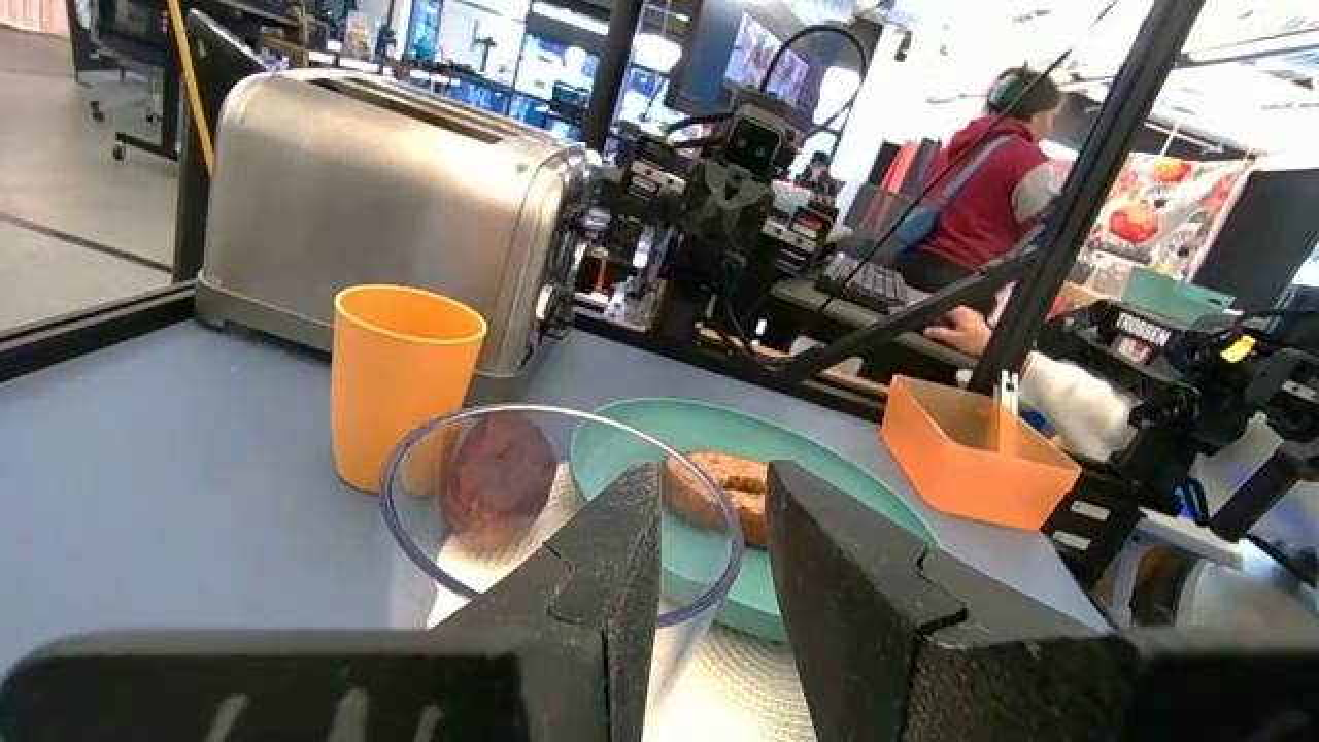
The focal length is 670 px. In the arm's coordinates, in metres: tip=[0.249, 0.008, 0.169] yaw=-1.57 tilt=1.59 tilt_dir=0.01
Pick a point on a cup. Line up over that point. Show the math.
Cup: pixel (404, 398)
Going straight down, the gripper lands: below the image
Error right in the image: about -0.122 m
Error up in the image: about 0.232 m
Image right, in the arm's axes = (cos(yaw), sin(yaw)) = (cos(-1.57), sin(-1.57)) = (0.001, -1.000)
Image up, in the arm's axes = (-sin(yaw), cos(yaw)) = (1.000, 0.001)
Move = error right * image right + error up * image up = -0.122 * (0.001, -1.000) + 0.232 * (1.000, 0.001) = (0.232, 0.122) m
Target = tip + move = (0.249, 0.008) + (0.232, 0.122) = (0.481, 0.130) m
Length of the move = sqrt(0.232^2 + 0.122^2) = 0.262 m
Lined up already (within 0.02 m)? 0.262 >= 0.02, so no
